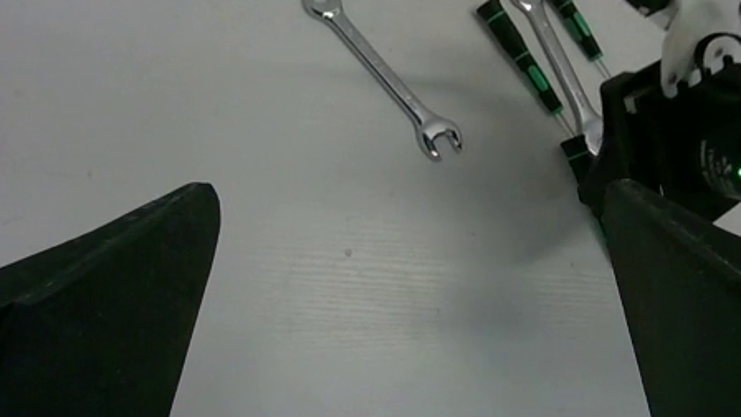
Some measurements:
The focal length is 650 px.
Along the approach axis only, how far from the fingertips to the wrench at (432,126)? The approach-axis offset between the TCP and the wrench at (432,126) is 0.186 m.
